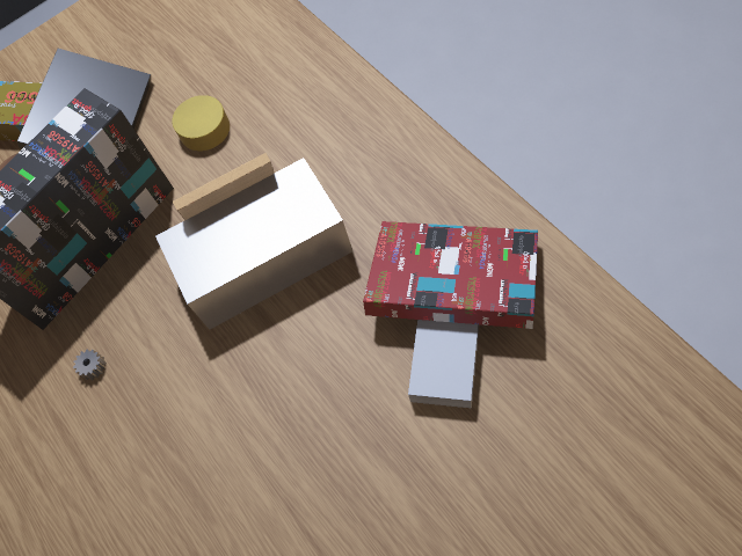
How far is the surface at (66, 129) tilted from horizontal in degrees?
0
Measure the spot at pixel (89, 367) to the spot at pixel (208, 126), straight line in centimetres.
23.4
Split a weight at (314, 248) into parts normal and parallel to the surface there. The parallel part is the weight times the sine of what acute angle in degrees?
90
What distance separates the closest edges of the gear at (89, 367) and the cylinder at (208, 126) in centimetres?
20.4
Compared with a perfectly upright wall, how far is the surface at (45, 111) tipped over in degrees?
68
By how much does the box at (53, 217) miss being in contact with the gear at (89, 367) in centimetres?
4.9
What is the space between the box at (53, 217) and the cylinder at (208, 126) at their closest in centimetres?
3.9
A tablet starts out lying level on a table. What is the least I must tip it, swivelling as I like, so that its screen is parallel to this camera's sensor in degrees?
27
